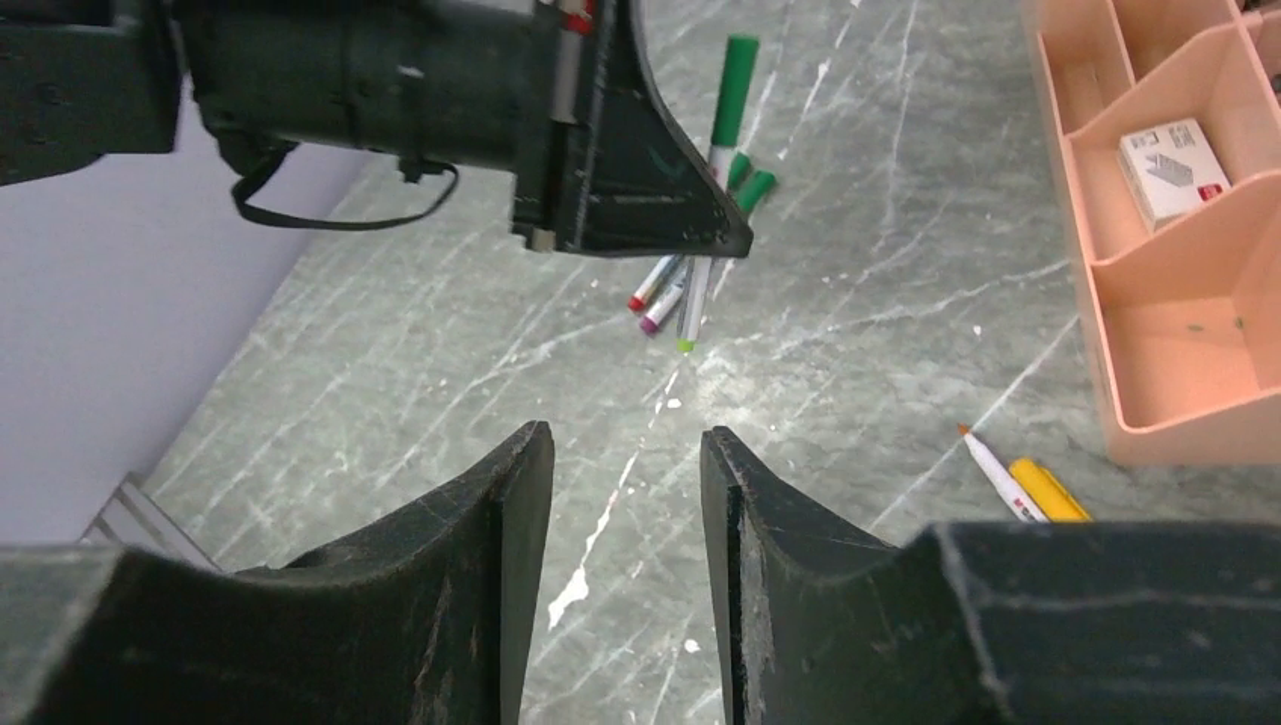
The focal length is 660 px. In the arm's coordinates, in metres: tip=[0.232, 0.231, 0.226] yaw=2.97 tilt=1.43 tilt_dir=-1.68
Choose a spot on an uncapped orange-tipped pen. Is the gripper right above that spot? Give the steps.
Uncapped orange-tipped pen: pixel (990, 465)
Spot straight below the gripper: (834, 610)
Gap right in the image ≈ 0.084 m
Gap up in the image ≈ 0.058 m
Image right, in the arm's axes = (cos(yaw), sin(yaw)) = (cos(2.97), sin(2.97)) = (-0.985, 0.171)
Image up, in the arm's axes = (-sin(yaw), cos(yaw)) = (-0.171, -0.985)
Move = gap right · image right + gap up · image up = 0.084 · (-0.985, 0.171) + 0.058 · (-0.171, -0.985) = (-0.093, -0.043) m
Target = tip + move = (0.232, 0.231) + (-0.093, -0.043) = (0.139, 0.188) m
Distance to move = √((-0.093)² + (-0.043)²) = 0.102 m
Lined up (within 0.02 m)? 0.102 ≥ 0.02, so no
